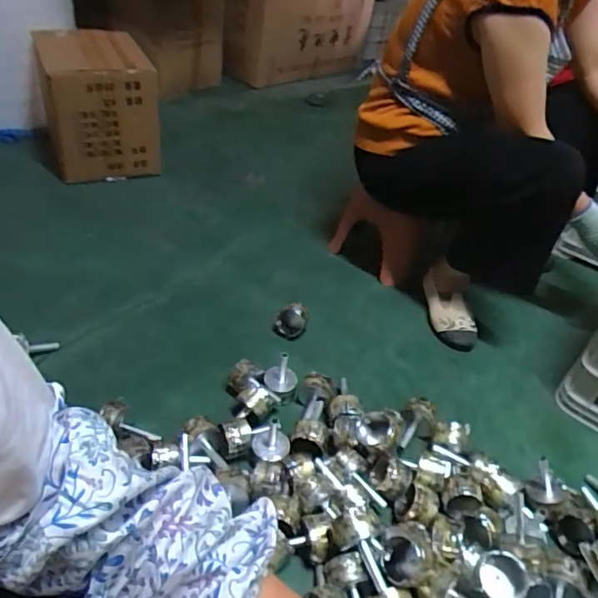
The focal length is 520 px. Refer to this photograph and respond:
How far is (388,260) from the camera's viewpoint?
4.305 ft

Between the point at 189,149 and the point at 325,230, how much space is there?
1.978 feet

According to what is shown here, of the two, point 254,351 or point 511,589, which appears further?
point 254,351

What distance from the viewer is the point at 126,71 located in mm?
1429

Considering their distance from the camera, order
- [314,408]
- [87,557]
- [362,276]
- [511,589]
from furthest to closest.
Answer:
[362,276], [314,408], [511,589], [87,557]

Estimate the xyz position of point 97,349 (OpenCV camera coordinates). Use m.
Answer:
(-0.412, 0.103, 1.068)

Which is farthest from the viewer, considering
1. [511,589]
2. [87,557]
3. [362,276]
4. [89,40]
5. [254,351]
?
[89,40]

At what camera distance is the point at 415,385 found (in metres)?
1.06

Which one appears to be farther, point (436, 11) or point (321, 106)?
point (321, 106)

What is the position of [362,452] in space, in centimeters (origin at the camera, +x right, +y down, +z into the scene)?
(10.8, 25.9, 88.5)

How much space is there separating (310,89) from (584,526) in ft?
7.21

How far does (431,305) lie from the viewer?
1214mm

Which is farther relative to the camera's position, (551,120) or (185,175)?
(185,175)

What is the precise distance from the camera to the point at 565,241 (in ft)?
4.93

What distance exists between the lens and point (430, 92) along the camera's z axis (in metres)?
1.07

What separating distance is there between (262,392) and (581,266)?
1077mm

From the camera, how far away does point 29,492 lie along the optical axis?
27.6cm

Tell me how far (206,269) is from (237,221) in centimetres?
29.8

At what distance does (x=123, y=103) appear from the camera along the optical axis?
148.4 cm

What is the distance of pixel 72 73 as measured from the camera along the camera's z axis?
1388mm

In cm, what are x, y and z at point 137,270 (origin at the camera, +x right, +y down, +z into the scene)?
(-39.9, -7.1, 129.0)

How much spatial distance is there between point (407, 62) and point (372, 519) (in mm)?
859

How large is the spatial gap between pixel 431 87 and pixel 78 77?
94.2cm
